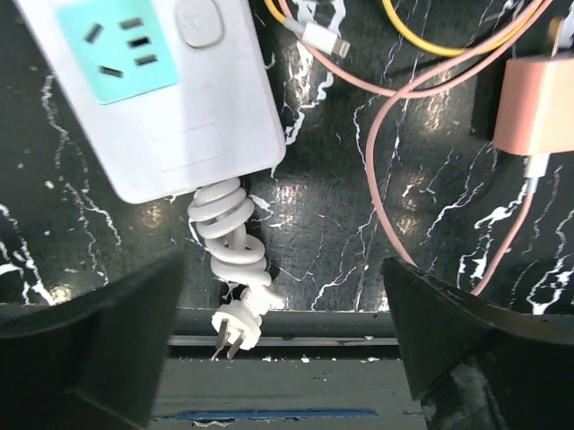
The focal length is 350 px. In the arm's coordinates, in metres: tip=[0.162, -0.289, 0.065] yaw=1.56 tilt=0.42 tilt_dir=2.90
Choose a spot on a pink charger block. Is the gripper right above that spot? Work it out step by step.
Pink charger block: pixel (534, 108)
Spot straight below the gripper: (275, 210)
Error right in the picture ≈ 0.116 m
Error up in the picture ≈ 0.060 m
Picture right, in the arm's axes = (cos(yaw), sin(yaw)) = (cos(1.56), sin(1.56)) = (0.011, 1.000)
Picture up, in the arm's axes = (-sin(yaw), cos(yaw)) = (-1.000, 0.011)
Move = error right * picture right + error up * picture up = 0.116 * (0.011, 1.000) + 0.060 * (-1.000, 0.011) = (-0.059, 0.117) m
Target = tip + move = (0.162, -0.289) + (-0.059, 0.117) = (0.103, -0.172) m
Distance to move = sqrt((-0.059)^2 + 0.117^2) = 0.131 m
Lined up (within 0.02 m)? 0.131 >= 0.02, so no
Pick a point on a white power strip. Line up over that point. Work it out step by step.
White power strip: pixel (152, 90)
Spot straight below the gripper: (275, 210)
Error right in the picture ≈ -0.050 m
Error up in the picture ≈ 0.067 m
Picture right, in the arm's axes = (cos(yaw), sin(yaw)) = (cos(1.56), sin(1.56)) = (0.011, 1.000)
Picture up, in the arm's axes = (-sin(yaw), cos(yaw)) = (-1.000, 0.011)
Move = error right * picture right + error up * picture up = -0.050 * (0.011, 1.000) + 0.067 * (-1.000, 0.011) = (-0.068, -0.049) m
Target = tip + move = (0.162, -0.289) + (-0.068, -0.049) = (0.094, -0.338) m
Distance to move = sqrt((-0.068)^2 + (-0.049)^2) = 0.084 m
Lined up before moving (within 0.02 m)? 0.084 >= 0.02, so no
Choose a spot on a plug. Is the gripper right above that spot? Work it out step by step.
Plug: pixel (235, 324)
Spot straight below the gripper: (275, 210)
Error right in the picture ≈ -0.024 m
Error up in the picture ≈ -0.062 m
Picture right, in the arm's axes = (cos(yaw), sin(yaw)) = (cos(1.56), sin(1.56)) = (0.011, 1.000)
Picture up, in the arm's axes = (-sin(yaw), cos(yaw)) = (-1.000, 0.011)
Move = error right * picture right + error up * picture up = -0.024 * (0.011, 1.000) + (-0.062) * (-1.000, 0.011) = (0.062, -0.025) m
Target = tip + move = (0.162, -0.289) + (0.062, -0.025) = (0.224, -0.314) m
Distance to move = sqrt(0.062^2 + (-0.025)^2) = 0.067 m
Lined up (within 0.02 m)? 0.067 >= 0.02, so no
